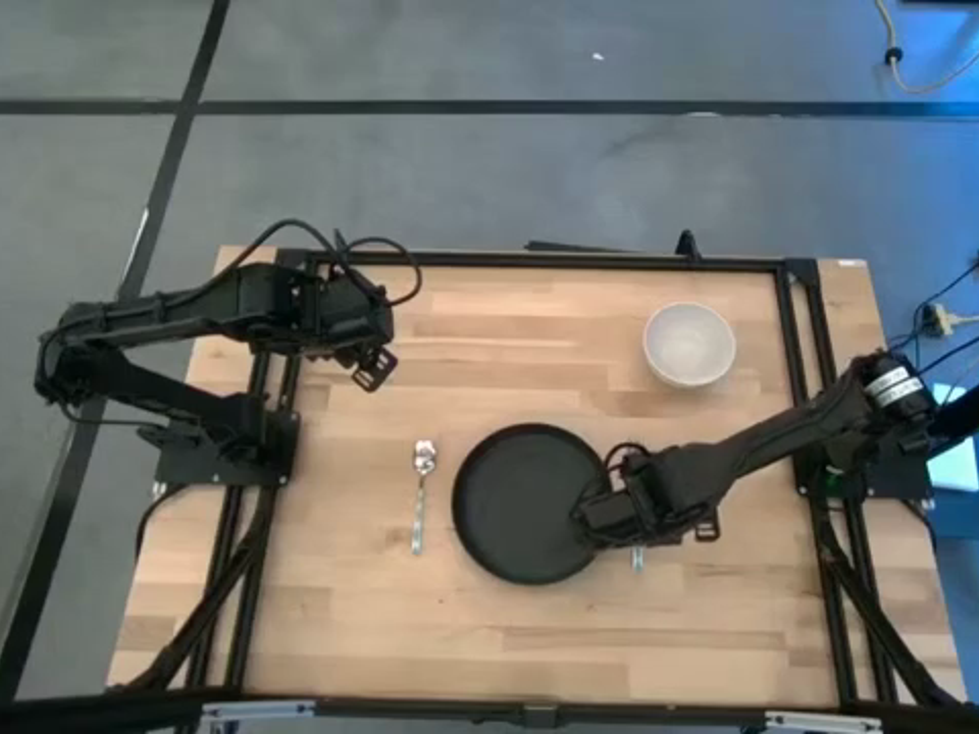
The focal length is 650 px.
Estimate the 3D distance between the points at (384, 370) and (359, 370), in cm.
3.1
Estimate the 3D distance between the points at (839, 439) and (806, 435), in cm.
30.0
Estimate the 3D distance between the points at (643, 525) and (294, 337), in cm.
42.1
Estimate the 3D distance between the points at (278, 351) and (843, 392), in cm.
58.7
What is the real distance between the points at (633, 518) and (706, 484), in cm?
10.1
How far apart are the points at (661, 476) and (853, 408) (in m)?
0.199
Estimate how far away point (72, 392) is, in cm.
69.3
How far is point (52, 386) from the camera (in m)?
0.674
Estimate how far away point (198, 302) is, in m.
0.646
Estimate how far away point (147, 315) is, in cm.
64.5
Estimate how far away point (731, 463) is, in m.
0.669
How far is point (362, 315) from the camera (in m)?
0.688
